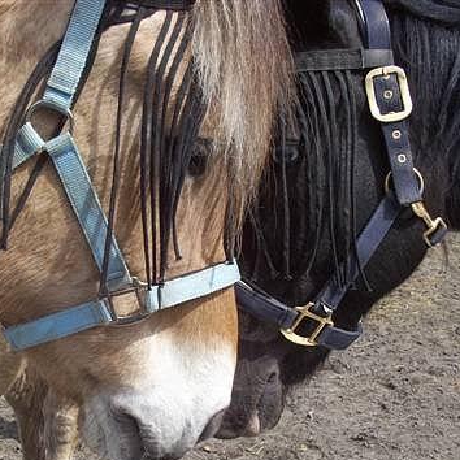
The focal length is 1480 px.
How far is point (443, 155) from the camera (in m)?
1.35
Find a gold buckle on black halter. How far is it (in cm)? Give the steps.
Pixel: (400, 90)
Endpoints: (382, 66), (394, 121)
Apparent span = √((394 − 382)² + (121 − 66)²) = 56 px
Physical span ≈ 5.0 cm
Distance = focal length × physical span ÷ apparent span = 1480 × 5.0 ÷ 56 = 132.1 cm
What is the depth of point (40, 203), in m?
1.13
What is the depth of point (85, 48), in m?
1.09
